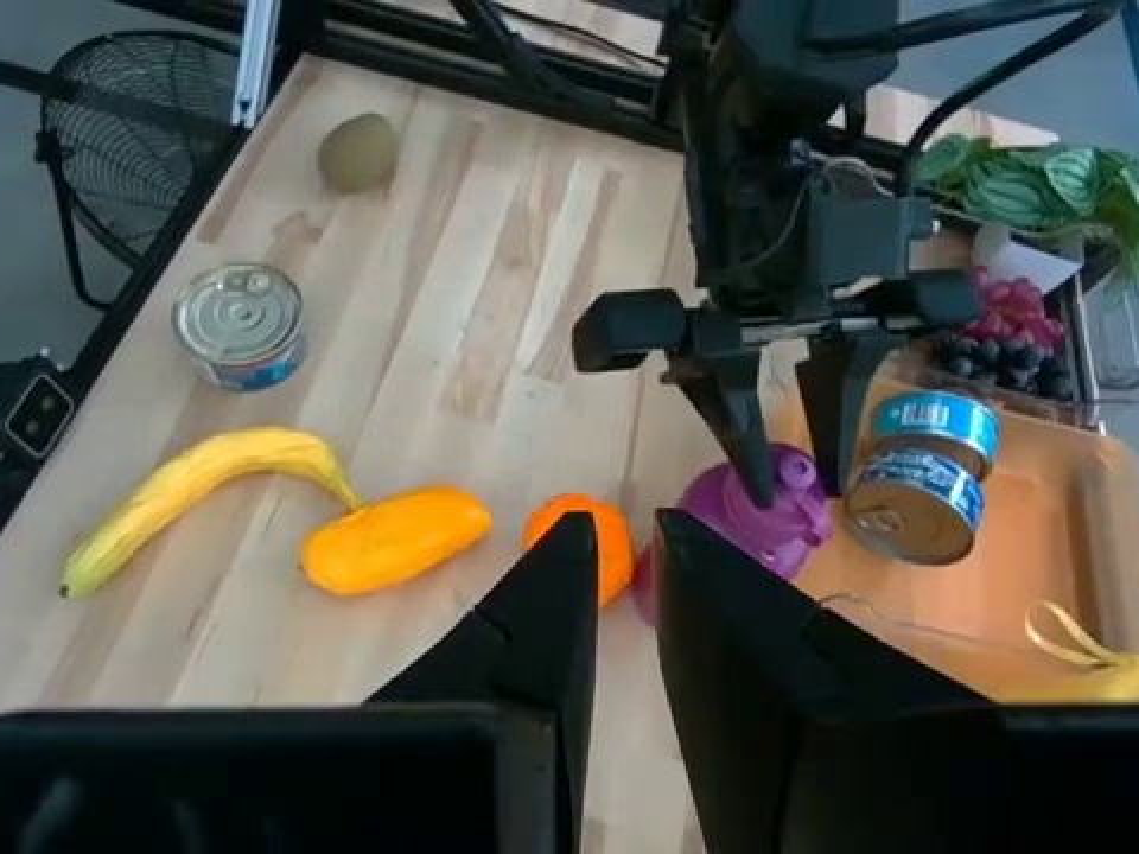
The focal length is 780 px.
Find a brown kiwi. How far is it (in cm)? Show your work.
Pixel: (361, 145)
Edges: (319, 154), (397, 154)
Size in pixels = 397 - 319 = 78 px
True size ≈ 6.2 cm
Distance = focal length * true size / size in pixels = 780 * 6.2 / 78 = 62.0 cm
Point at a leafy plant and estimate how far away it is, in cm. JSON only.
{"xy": [1061, 190], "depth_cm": 59.0}
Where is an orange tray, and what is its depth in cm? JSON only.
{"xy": [1061, 553], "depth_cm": 57.4}
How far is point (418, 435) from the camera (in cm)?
54.8
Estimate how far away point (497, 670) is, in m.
0.064
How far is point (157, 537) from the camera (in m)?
0.488
